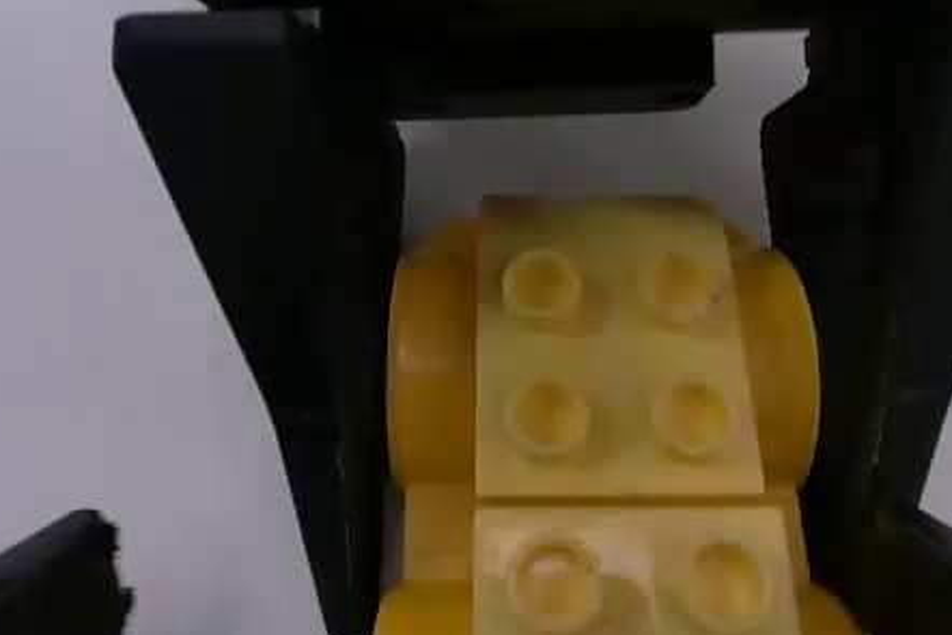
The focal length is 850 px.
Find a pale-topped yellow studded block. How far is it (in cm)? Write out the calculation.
Pixel: (614, 386)
Endpoints: (477, 348), (741, 348)
Size in pixels = 741 - 477 = 264 px
True size ≈ 3.1 cm
Depth = focal length · true size / size in pixels = 850 · 3.1 / 264 = 10.0 cm
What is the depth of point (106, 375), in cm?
14.1
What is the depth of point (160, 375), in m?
0.141
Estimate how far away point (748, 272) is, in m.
0.109
